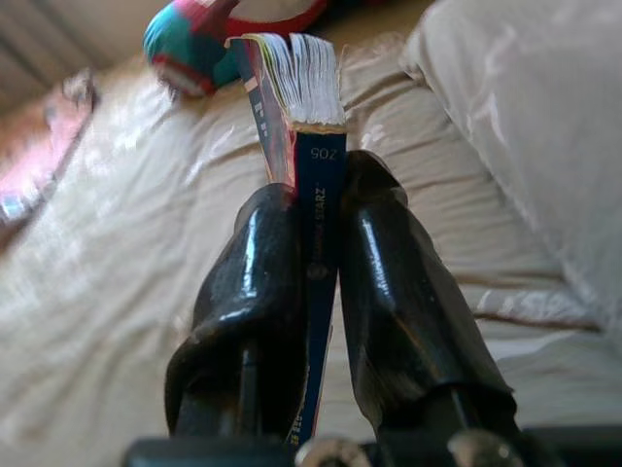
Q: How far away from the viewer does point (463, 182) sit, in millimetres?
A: 434 mm
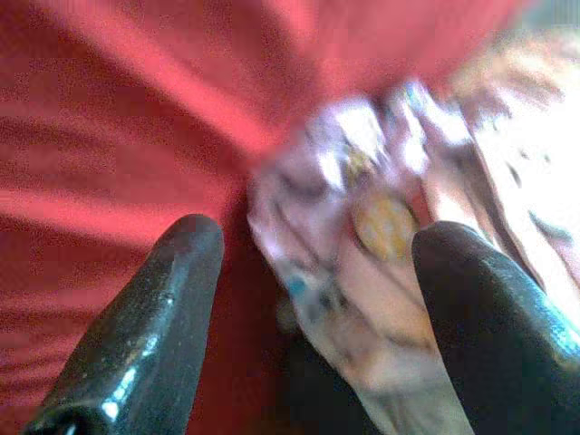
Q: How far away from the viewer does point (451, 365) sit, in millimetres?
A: 80 mm
